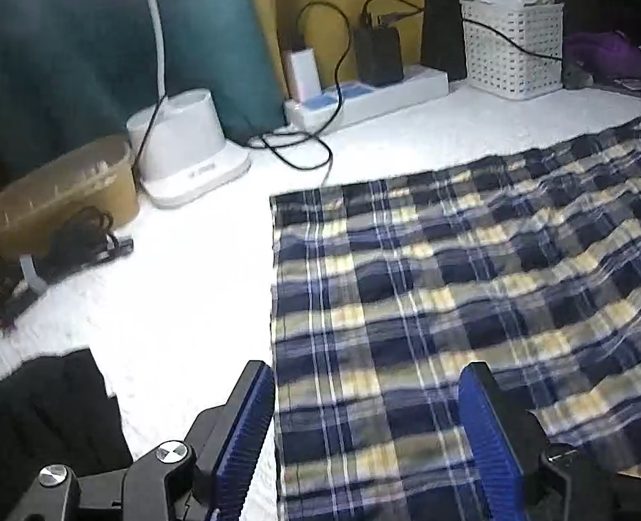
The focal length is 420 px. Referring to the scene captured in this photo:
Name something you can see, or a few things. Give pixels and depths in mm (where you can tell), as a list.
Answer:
- white basket (506,51): 394 mm
- black garment (12,429)
- lit desk lamp (184,140): 378 mm
- white textured cover (163,305): 267 mm
- power strip (370,91): 432 mm

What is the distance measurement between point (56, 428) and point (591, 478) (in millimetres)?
232

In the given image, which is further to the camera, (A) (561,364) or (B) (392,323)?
(B) (392,323)

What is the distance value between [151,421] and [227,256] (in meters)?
0.132

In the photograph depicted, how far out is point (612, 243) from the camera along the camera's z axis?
209 mm

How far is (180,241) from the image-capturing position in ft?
1.054

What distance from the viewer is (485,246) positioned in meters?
0.239

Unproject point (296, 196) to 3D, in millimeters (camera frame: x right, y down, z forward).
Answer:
(-18, -46, 302)

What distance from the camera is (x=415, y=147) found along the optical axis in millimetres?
374

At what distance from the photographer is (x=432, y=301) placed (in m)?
0.218

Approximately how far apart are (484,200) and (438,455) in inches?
7.12

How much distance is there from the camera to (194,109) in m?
0.373

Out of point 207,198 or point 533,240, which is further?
point 207,198

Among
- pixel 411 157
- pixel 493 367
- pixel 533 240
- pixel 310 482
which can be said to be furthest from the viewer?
pixel 411 157

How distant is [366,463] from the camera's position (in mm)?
159

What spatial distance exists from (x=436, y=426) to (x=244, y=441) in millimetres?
103

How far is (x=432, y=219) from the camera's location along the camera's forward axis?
27.1 centimetres

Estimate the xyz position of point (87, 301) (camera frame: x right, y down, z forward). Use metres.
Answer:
(-0.175, 0.029, 0.283)
